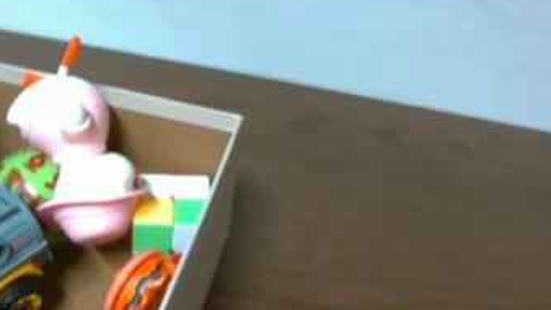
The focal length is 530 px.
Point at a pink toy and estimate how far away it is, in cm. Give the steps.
Position in the image: (59, 113)
Opposite edges: (36, 77), (110, 241)
Apparent size = √((110 - 36)² + (241 - 77)²) = 180 px
Physical size ≈ 10.5 cm
Distance = focal length × physical size / apparent size = 530 × 10.5 / 180 = 30.9 cm
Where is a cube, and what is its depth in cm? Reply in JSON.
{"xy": [152, 217], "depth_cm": 31.7}
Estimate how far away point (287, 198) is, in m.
0.439
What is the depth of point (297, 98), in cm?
58.1
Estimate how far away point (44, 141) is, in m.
0.300
